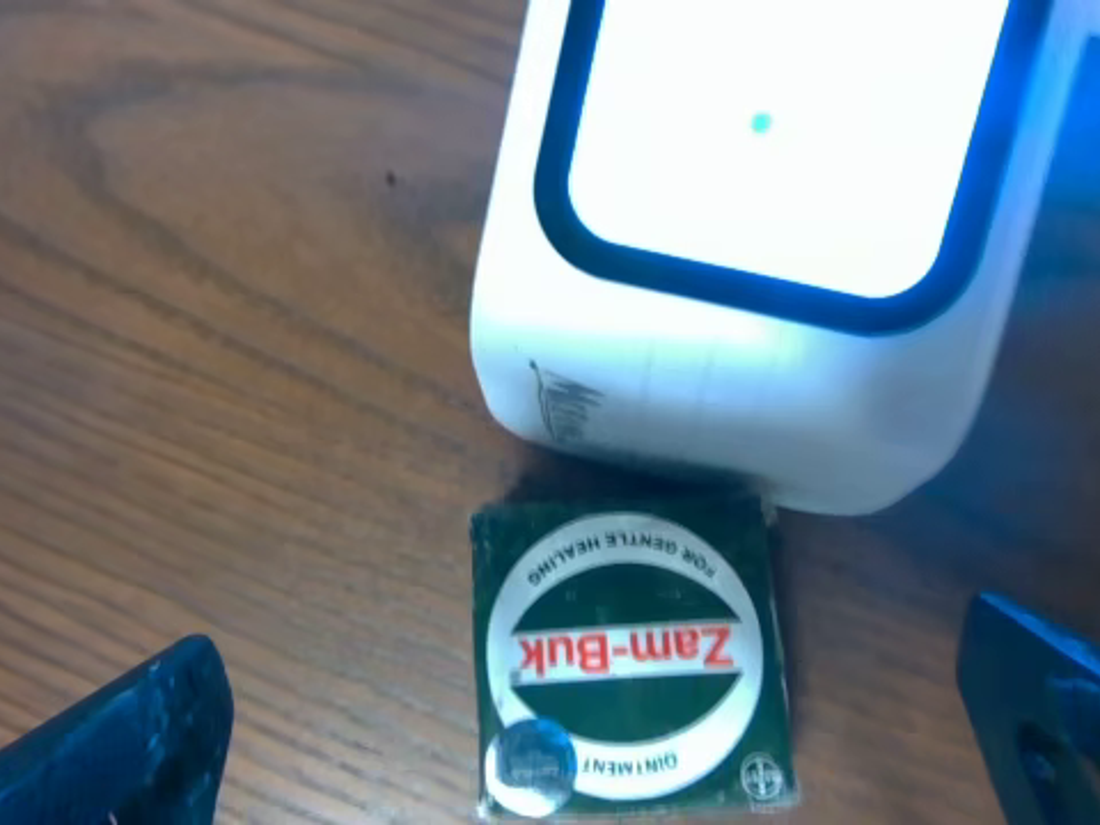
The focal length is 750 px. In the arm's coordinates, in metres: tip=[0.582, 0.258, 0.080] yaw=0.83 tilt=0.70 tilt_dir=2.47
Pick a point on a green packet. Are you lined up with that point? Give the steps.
Green packet: at (631, 688)
Going straight down, the gripper lands at: (586, 660)
Offset right in the picture ≈ 0.009 m
Offset up in the picture ≈ -0.005 m
Picture right, in the arm's axes = (cos(yaw), sin(yaw)) = (cos(0.83), sin(0.83)) = (0.675, 0.738)
Picture up, in the arm's axes = (-sin(yaw), cos(yaw)) = (-0.738, 0.675)
Move = offset right × picture right + offset up × picture up = 0.009 × (0.675, 0.738) + (-0.005) × (-0.738, 0.675) = (0.010, 0.003) m
Goal = tip + move = (0.582, 0.258) + (0.010, 0.003) = (0.592, 0.261) m
Distance to move = √(0.010² + 0.003²) = 0.010 m
Lined up (within 0.02 m)? 0.010 < 0.02, so yes
